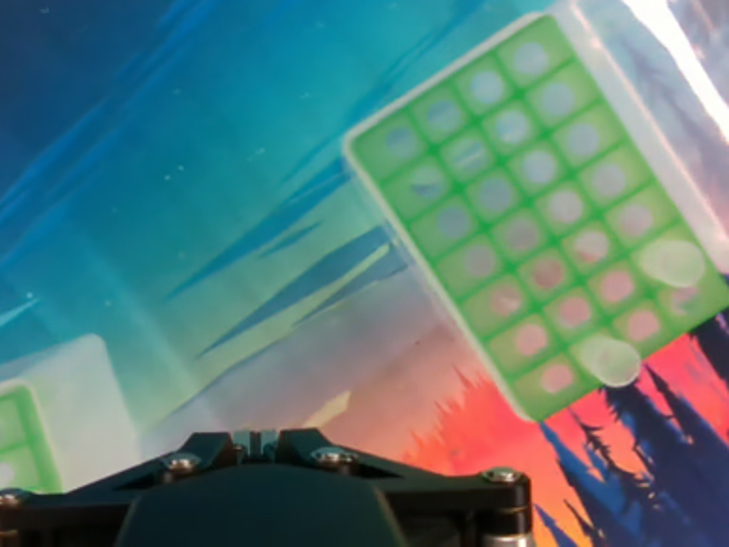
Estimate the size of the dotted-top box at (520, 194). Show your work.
True span ≈ 11.2 cm
Edge pixels: (443, 76), (619, 347)
Apparent span = √((619 - 443)² + (347 - 76)²) = 323 px
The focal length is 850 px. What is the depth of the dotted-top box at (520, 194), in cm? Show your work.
Depth = focal length · true span / apparent span = 850 · 11.2 / 323 = 29.5 cm
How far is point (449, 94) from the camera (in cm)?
29.9
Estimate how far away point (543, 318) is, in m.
0.302
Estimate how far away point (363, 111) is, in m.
0.433
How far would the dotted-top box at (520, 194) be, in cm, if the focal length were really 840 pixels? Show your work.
Depth = focal length · true span / apparent span = 840 · 11.2 / 323 = 29.1 cm
